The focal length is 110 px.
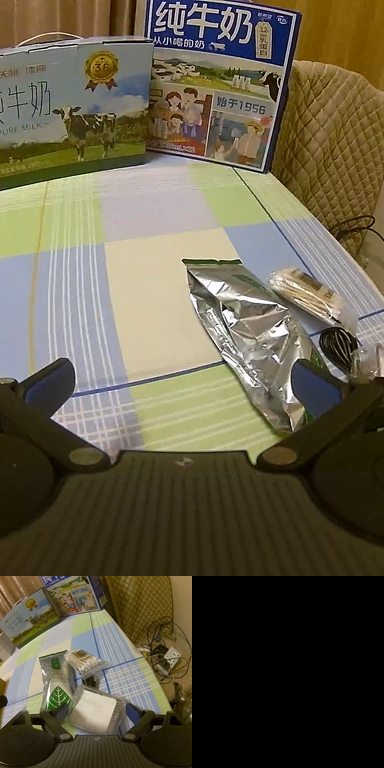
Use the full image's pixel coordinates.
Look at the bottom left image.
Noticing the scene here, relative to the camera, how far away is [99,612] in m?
0.40

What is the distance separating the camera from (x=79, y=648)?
300mm

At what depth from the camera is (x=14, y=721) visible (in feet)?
0.19

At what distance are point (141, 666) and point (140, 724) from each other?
160 millimetres

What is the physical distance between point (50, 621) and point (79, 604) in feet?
0.51

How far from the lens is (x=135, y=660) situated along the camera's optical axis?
221mm

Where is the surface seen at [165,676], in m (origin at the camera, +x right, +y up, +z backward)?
(0.353, -0.021, -0.484)

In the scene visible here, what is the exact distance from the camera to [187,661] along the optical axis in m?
0.48

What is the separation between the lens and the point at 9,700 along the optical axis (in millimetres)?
281

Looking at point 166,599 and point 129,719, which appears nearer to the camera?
point 129,719

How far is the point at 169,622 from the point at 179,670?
330mm

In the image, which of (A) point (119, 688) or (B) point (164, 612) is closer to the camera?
(A) point (119, 688)

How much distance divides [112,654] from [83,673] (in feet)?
0.29

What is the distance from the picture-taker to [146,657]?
0.56 m

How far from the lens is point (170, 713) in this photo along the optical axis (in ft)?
0.24

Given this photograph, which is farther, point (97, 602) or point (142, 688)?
point (97, 602)

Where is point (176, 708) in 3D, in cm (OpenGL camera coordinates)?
(31.6, -13.8, -33.1)
